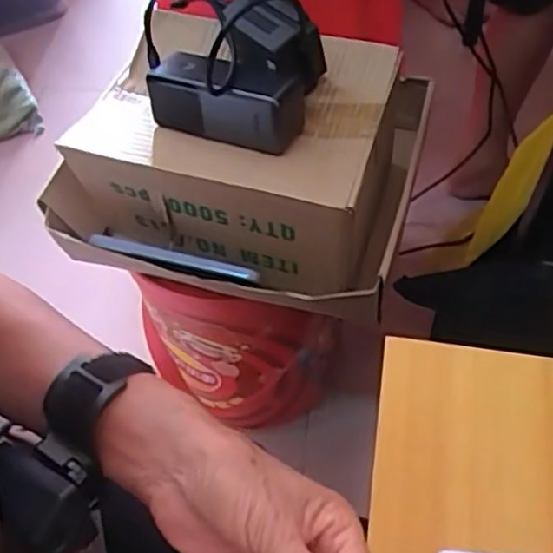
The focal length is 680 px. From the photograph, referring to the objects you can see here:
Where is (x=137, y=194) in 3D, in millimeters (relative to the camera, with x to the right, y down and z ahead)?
(-121, -73, 592)

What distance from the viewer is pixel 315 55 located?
0.539 meters

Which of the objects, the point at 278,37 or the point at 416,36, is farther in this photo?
the point at 416,36

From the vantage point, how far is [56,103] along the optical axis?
4.396ft

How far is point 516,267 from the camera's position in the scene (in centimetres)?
75.3

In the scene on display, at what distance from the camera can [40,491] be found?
0.323 metres

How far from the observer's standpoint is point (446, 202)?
1128 mm

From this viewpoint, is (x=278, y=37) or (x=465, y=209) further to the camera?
(x=465, y=209)

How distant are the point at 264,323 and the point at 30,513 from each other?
1.308ft

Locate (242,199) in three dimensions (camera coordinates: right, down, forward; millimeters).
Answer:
(-27, -62, 541)

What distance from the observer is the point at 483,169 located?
107.0 centimetres

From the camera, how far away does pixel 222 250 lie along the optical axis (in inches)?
24.37

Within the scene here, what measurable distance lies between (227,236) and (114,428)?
0.288m

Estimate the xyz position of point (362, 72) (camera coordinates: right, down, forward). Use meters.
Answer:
(0.076, -0.180, 0.587)

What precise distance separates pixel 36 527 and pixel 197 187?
0.301 meters

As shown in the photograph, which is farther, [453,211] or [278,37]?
[453,211]

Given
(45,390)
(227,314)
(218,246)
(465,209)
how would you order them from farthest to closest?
(465,209) > (227,314) > (218,246) > (45,390)

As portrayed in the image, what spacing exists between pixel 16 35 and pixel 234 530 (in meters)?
1.292

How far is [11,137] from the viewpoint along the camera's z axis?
1204mm

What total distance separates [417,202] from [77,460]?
0.910 m

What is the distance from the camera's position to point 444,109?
105.1cm

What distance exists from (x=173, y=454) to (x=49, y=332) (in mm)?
104

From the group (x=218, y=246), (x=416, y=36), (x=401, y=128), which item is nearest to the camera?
(x=218, y=246)
